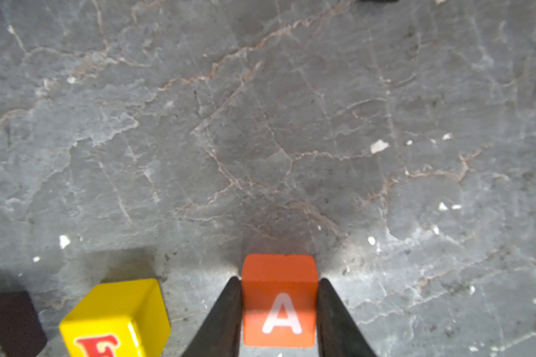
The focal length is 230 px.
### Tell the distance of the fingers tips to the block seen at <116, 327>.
2.5 inches

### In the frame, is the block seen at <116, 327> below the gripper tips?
yes

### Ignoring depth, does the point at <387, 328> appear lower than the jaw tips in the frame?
yes

